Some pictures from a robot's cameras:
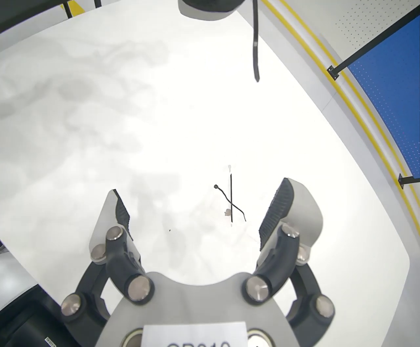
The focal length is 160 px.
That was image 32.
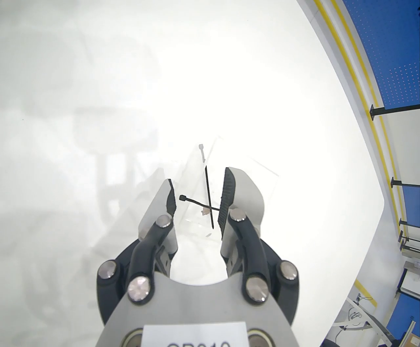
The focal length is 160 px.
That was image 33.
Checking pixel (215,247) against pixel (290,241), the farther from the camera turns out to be pixel (290,241).
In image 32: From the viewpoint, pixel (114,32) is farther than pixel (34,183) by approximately 7.7 cm.
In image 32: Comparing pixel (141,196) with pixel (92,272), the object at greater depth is pixel (141,196).
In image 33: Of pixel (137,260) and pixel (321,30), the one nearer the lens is pixel (137,260).
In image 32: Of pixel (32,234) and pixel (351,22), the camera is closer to pixel (32,234).
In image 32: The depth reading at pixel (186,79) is 28.7 cm.
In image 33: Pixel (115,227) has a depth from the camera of 15.3 cm.
